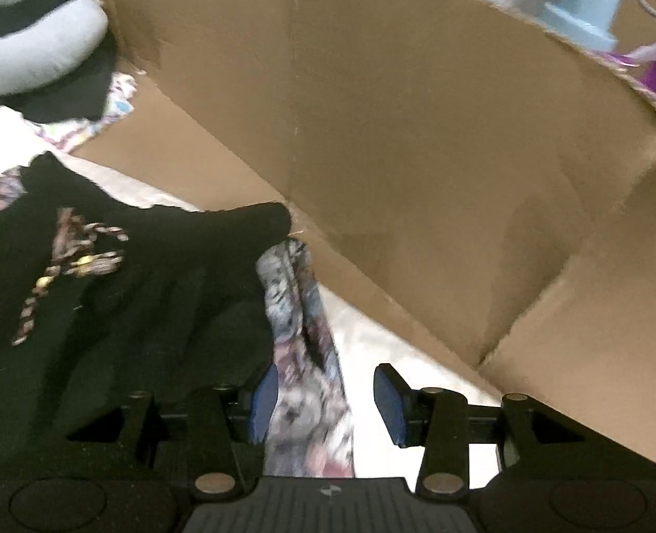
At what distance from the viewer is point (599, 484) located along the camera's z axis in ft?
0.153

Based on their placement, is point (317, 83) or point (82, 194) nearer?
point (317, 83)

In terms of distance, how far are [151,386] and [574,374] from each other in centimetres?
24.2

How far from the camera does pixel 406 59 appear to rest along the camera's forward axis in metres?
0.175

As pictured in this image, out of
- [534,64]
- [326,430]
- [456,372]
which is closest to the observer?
[534,64]

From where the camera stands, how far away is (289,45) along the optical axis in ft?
0.770

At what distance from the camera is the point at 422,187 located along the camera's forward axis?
21.5 cm

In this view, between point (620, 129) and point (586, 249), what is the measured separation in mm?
50

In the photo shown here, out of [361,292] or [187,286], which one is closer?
[187,286]

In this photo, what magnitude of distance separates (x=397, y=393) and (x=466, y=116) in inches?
5.17

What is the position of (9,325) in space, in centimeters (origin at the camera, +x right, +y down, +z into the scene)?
(-24.1, 4.1, 21.7)

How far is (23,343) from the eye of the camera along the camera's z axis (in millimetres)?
212

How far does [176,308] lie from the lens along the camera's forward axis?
0.241 metres

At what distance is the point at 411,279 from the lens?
26.9 cm

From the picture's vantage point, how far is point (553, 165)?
142mm

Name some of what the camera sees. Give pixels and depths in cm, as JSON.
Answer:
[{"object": "garment", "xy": [102, 291], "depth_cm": 23.8}]

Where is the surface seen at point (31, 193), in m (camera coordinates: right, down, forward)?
(-0.282, -0.072, 0.286)

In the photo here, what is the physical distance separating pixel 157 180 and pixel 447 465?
0.391 m
